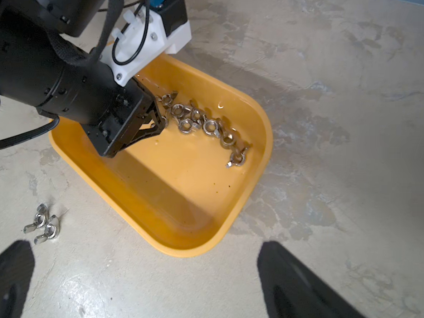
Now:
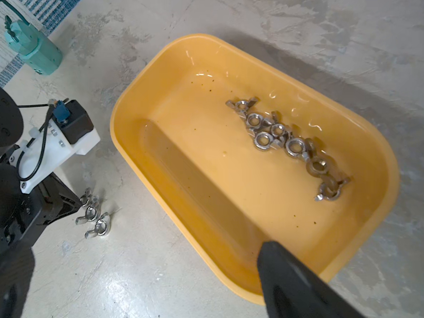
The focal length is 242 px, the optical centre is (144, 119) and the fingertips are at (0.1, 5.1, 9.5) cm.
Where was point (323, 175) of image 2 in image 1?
[231, 146]
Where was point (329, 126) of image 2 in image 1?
[231, 106]
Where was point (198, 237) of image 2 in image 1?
[139, 220]
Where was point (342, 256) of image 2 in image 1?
[238, 205]
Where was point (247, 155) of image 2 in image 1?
[174, 140]
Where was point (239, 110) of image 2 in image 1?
[165, 103]
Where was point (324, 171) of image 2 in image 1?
[232, 143]
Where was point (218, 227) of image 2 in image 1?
[155, 206]
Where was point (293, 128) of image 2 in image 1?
[206, 111]
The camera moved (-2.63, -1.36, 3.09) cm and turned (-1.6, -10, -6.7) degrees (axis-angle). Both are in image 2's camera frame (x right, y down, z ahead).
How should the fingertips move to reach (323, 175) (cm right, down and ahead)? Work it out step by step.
Same point in image 1: (231, 146)
Lens distortion: small
Corrected for the turn = (231, 146) rotated by (1.6, 10, 6.7) degrees = (278, 154)
Disparity in x = 278 − 323 = -45 px
Pixels from centre = 278 − 144 = 134 px
Depth = (focal length × move right − pixels from centre × move ahead) / disparity = (242 × (-2.63) − 134 × 3.09) / (-45) = (-636.46 − 414.06) / (-45) = -1050.52 / (-45) = 23.3 cm
Right of the camera ≈ 17.3 cm
Down from the camera ≈ 5.1 cm
From the fingertips = (right, down, depth) − fingertips = (17.3, 5.1, 23.3) − (0.1, 5.1, 9.5) = (17.2, 0.0, 13.8) cm
Between the fingers? no
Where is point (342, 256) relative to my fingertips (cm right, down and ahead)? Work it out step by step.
Same point in image 1: (238, 205)
Lens distortion: small
Corrected for the turn = (238, 205) rotated by (1.6, 10, 6.7) degrees = (278, 218)
Disparity in x = 278 − 342 = -64 px
Pixels from centre = 278 − 144 = 134 px
Depth = (focal length × move right − pixels from centre × move ahead) / disparity = (242 × (-2.63) − 134 × 3.09) / (-64) = (-636.46 − 414.06) / (-64) = -1050.52 / (-64) = 16.4 cm
Right of the camera ≈ 13.5 cm
Down from the camera ≈ 8.7 cm
From the fingertips = (right, down, depth) − fingertips = (13.5, 8.7, 16.4) − (0.1, 5.1, 9.5) = (13.4, 3.6, 6.9) cm
Between the fingers? no
